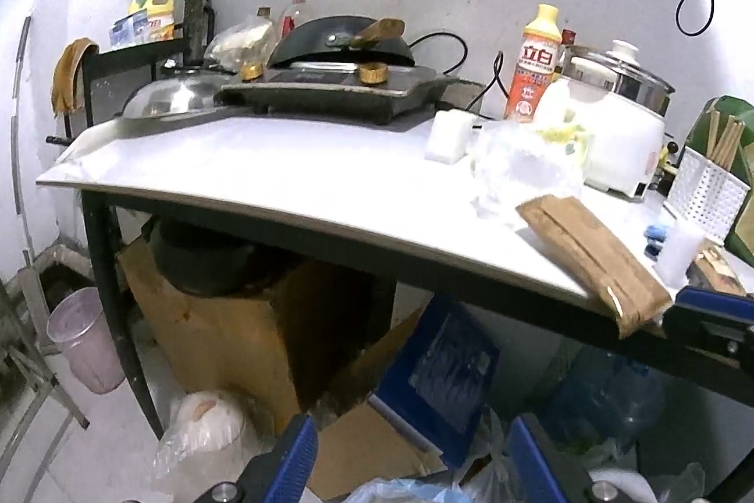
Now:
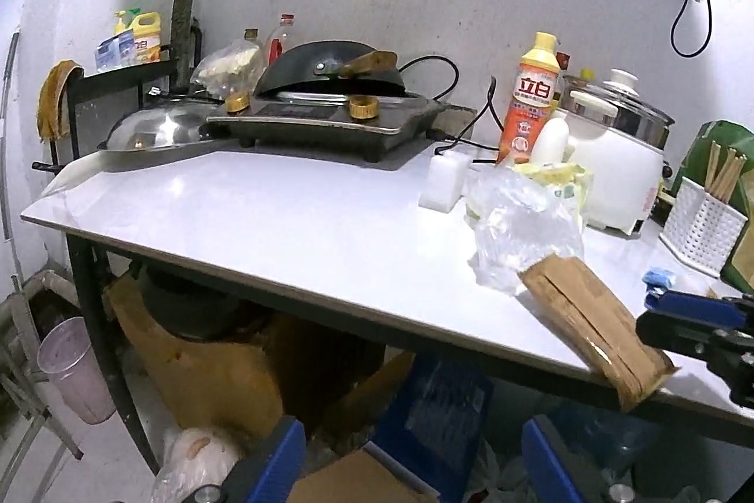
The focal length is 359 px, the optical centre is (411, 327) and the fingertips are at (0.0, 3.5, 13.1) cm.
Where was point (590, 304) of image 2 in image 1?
[586, 235]
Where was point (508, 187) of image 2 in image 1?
[508, 135]
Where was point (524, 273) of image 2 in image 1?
[521, 207]
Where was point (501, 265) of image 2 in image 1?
[500, 202]
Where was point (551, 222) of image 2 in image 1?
[549, 166]
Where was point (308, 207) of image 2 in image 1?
[318, 158]
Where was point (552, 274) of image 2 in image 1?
[549, 208]
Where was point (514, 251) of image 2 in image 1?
[513, 190]
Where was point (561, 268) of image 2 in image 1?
[558, 204]
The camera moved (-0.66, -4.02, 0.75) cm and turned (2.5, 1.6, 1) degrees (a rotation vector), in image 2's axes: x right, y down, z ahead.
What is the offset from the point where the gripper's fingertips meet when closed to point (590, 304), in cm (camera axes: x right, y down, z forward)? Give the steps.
Match in image 1: (586, 235)
Lens distortion: too large to triangulate
Depth ≈ 22.1 cm
Right of the camera ≈ 12.1 cm
Down from the camera ≈ -1.6 cm
From the fingertips = (right, down, depth) − fingertips = (12.1, -1.6, 22.1) − (0.0, 3.5, 13.1) = (12.1, -5.1, 9.0) cm
Between the fingers? no
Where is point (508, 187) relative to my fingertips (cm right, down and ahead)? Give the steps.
Match in image 1: (508, 135)
Lens distortion: too large to triangulate
Depth ≈ 26.6 cm
Right of the camera ≈ 7.8 cm
Down from the camera ≈ -11.3 cm
From the fingertips = (right, down, depth) − fingertips = (7.8, -11.3, 26.6) − (0.0, 3.5, 13.1) = (7.8, -14.8, 13.5) cm
Between the fingers? no
